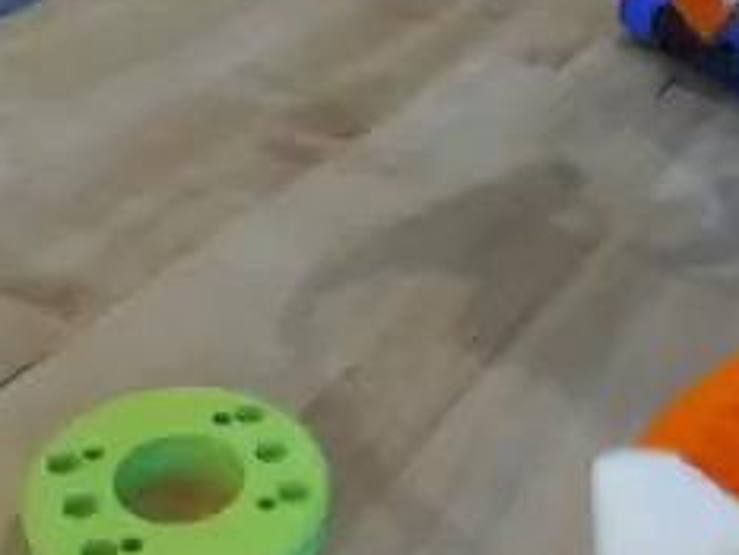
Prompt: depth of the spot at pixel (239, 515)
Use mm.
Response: Roughly 351 mm.

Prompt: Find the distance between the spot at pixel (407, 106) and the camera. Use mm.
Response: Roughly 617 mm.

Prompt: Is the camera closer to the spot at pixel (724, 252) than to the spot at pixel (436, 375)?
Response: No.

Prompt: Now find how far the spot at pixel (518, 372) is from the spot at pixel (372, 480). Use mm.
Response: Roughly 81 mm.

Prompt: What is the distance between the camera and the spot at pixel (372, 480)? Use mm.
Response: Roughly 392 mm.

